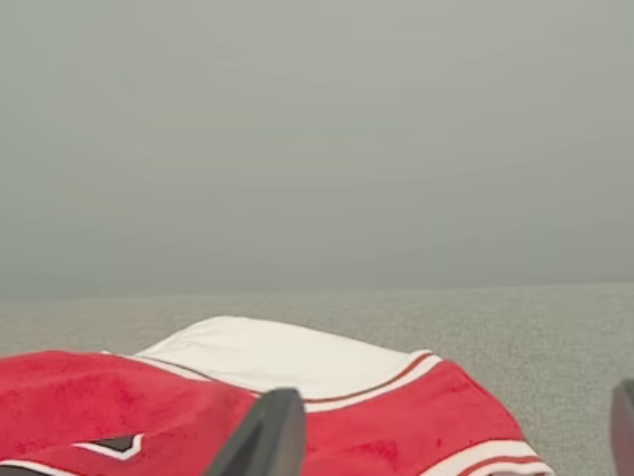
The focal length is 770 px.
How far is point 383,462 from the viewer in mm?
264

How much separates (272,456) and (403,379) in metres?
0.233

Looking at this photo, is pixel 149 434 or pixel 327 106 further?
pixel 327 106

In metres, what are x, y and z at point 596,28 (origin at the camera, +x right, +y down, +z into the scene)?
(0.226, -0.171, 0.606)

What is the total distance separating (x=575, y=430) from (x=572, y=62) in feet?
1.369

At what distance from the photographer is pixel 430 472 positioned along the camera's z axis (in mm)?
256

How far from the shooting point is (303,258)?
75.4cm

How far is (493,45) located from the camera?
630 millimetres

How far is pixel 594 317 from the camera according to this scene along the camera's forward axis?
36.0 centimetres

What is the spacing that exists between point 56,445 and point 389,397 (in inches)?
4.78

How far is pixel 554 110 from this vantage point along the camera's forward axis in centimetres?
64.1

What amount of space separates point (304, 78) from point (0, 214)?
1.141ft

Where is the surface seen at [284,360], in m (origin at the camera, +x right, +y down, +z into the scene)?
(-0.014, 0.055, 0.348)

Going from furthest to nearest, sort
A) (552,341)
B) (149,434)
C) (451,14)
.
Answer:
(451,14) > (552,341) > (149,434)

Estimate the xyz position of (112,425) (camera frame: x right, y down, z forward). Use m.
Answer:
(-0.064, 0.060, 0.256)

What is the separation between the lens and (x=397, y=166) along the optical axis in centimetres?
69.2

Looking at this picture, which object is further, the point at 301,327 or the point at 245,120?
the point at 245,120

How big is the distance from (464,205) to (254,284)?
0.226 meters

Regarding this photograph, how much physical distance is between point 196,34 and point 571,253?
38.3 cm

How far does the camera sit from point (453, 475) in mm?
253

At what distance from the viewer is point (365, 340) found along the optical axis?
37.4 centimetres

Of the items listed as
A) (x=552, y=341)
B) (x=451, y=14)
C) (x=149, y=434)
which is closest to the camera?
(x=149, y=434)

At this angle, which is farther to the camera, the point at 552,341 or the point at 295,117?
the point at 295,117
